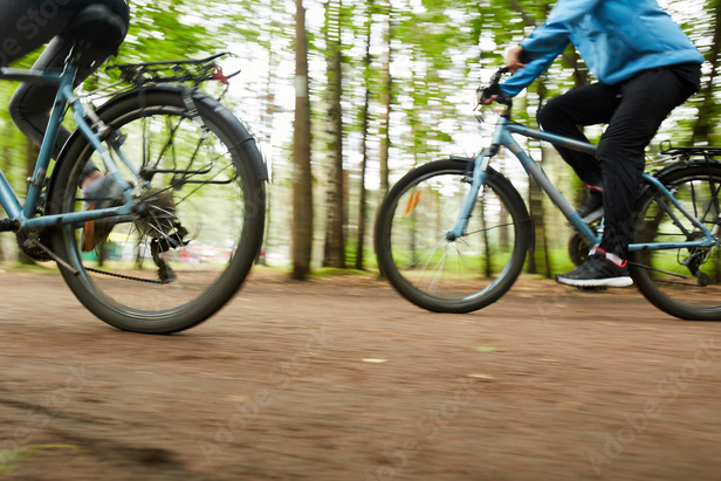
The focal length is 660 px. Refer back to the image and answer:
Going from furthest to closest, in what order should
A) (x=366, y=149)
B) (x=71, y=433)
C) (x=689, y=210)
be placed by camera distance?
(x=366, y=149)
(x=689, y=210)
(x=71, y=433)

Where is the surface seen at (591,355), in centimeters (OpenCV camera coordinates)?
(83, 42, 245)

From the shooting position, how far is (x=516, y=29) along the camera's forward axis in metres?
8.15

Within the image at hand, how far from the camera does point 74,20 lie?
2449 millimetres

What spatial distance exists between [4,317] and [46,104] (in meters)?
1.00

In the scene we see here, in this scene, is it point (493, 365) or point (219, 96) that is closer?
point (493, 365)

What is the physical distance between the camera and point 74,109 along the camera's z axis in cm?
253

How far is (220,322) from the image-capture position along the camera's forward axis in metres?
3.16

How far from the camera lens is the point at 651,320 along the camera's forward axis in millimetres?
3921

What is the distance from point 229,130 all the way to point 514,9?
634cm

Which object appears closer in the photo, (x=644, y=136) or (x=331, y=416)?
(x=331, y=416)

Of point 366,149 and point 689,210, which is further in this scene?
point 366,149

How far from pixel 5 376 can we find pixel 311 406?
82 cm

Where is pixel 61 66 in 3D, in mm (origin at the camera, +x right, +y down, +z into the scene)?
(-1220, -711, 2629)

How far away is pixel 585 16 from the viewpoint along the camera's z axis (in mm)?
3744

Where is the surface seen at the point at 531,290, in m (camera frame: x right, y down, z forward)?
(1.69, 0.50, 6.66)

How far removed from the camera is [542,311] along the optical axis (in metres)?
4.26

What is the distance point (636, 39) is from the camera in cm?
369

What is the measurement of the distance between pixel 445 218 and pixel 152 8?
250 inches

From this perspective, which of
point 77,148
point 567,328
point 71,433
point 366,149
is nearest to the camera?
point 71,433

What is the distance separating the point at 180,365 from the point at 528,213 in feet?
8.87

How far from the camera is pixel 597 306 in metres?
4.83

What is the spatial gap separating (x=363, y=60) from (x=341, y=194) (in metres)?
2.36
